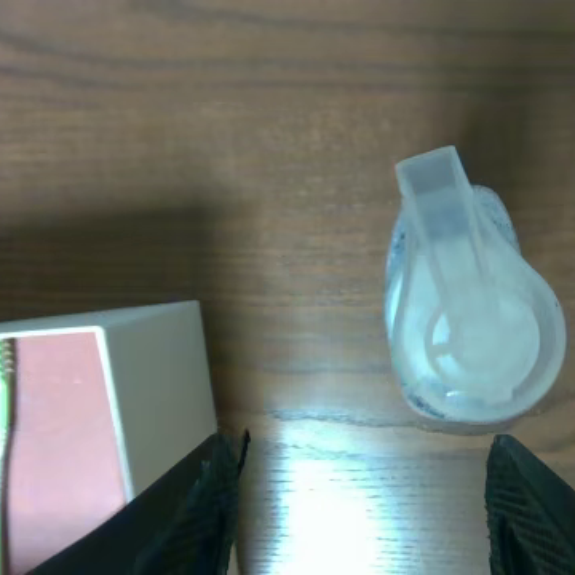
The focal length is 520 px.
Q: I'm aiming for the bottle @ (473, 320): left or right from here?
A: right
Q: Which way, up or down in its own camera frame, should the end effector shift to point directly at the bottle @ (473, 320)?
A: up
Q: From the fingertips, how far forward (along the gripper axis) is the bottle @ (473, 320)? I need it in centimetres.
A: 1.8
